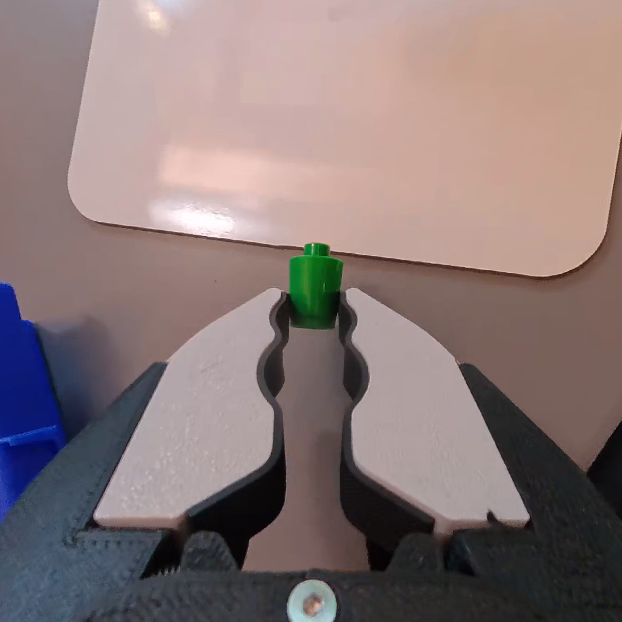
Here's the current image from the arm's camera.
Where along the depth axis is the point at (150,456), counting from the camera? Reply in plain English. The camera sees the point at (150,456) at a depth of 0.072 m.
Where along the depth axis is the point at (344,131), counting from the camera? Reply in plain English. The camera sees the point at (344,131) at a depth of 0.176 m.
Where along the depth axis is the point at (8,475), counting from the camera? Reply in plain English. The camera sees the point at (8,475) at a depth of 0.140 m.
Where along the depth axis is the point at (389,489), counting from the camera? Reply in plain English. The camera sees the point at (389,489) at a depth of 0.067 m.
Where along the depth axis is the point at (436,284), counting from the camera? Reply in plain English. The camera sees the point at (436,284) at a depth of 0.165 m.
